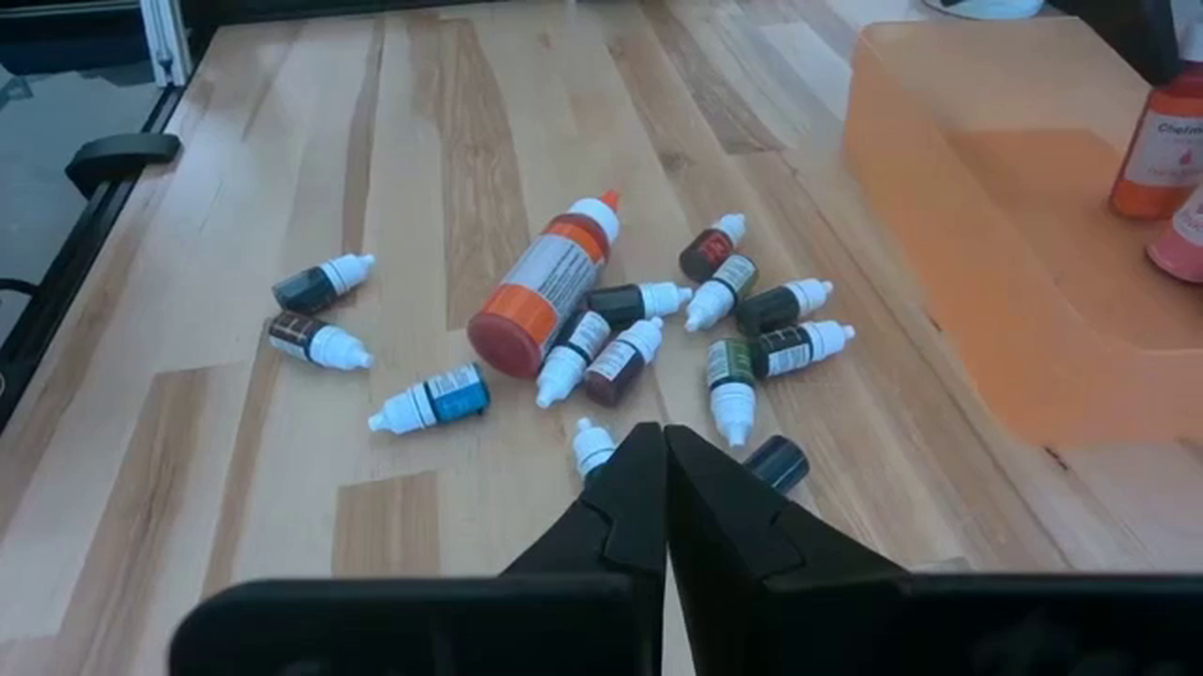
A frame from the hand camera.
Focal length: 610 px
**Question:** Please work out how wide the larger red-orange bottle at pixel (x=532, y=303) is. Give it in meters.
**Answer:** 0.031 m wide.

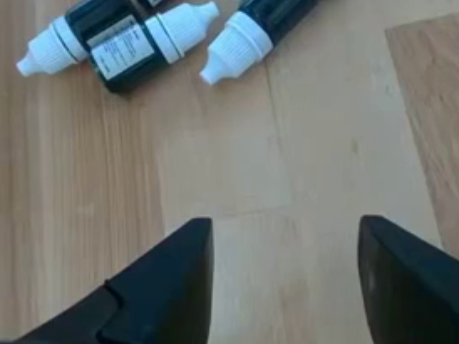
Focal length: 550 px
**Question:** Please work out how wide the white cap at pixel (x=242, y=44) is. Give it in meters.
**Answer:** 0.014 m wide.

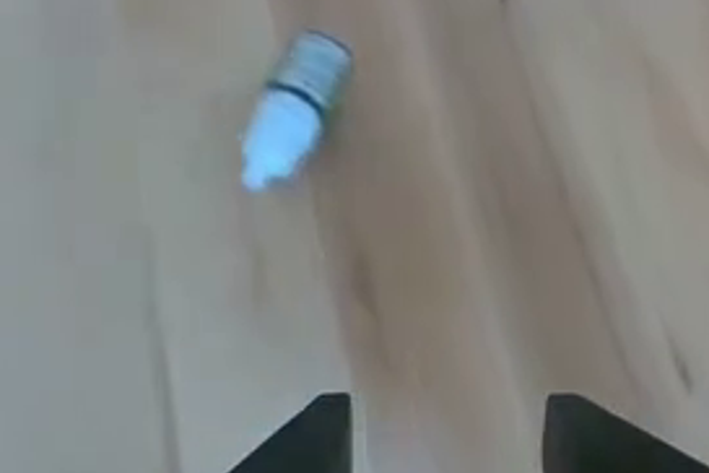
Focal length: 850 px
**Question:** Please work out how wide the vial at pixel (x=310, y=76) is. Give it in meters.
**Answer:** 0.018 m wide.

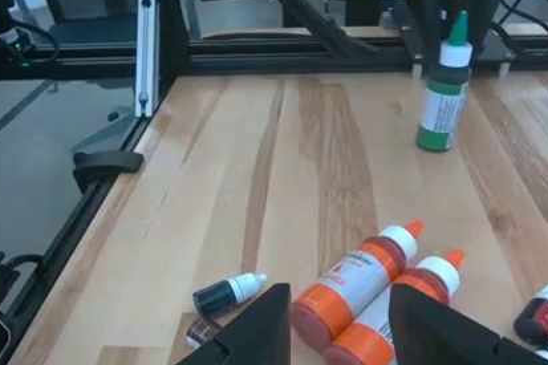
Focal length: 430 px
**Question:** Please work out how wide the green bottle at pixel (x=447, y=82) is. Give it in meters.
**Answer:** 0.034 m wide.

